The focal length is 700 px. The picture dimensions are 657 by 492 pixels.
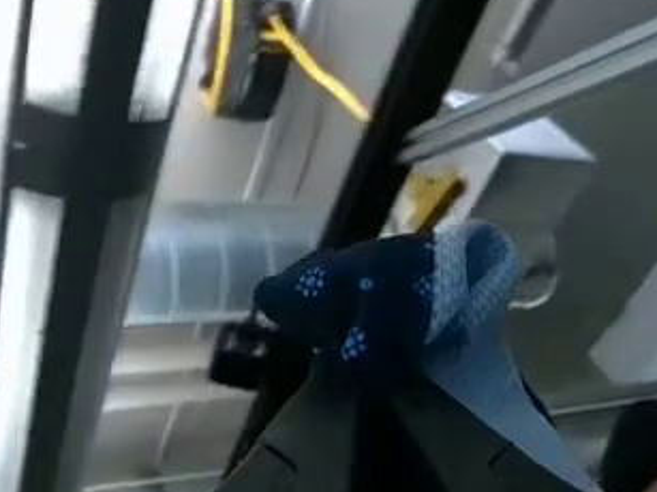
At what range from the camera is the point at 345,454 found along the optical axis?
0.238 ft

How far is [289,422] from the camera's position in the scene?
0.260ft

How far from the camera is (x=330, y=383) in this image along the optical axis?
9.2cm

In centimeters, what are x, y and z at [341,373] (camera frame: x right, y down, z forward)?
(0.2, 1.7, 9.4)

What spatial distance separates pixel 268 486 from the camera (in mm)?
65

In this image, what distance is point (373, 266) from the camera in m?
0.104

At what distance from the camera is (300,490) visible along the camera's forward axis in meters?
0.064

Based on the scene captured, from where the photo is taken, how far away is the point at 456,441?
0.075 metres

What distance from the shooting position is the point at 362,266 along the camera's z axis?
105mm

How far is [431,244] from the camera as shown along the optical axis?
107 mm
